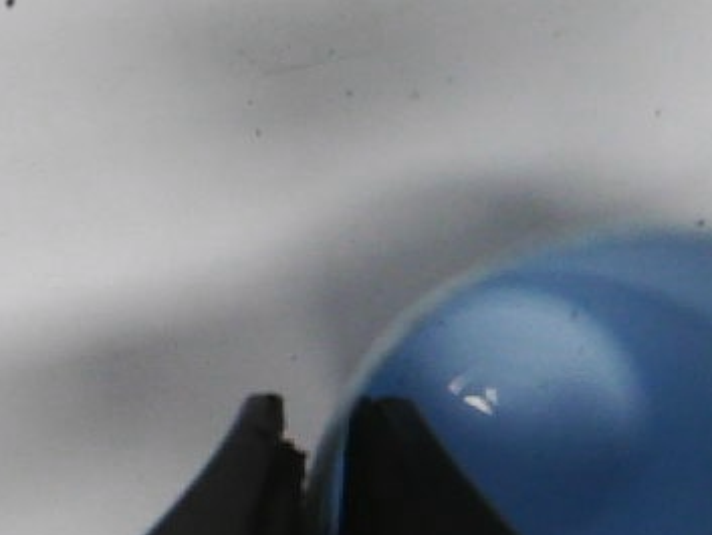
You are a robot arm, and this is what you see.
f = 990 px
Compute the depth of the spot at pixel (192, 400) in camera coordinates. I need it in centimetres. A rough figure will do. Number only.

18

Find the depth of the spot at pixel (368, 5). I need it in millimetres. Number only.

176

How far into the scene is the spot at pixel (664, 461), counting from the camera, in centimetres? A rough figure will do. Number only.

18

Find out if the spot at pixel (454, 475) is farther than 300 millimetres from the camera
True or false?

False.

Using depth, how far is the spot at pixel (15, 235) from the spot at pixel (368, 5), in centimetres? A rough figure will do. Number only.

8

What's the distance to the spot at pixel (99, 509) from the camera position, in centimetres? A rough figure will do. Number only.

18

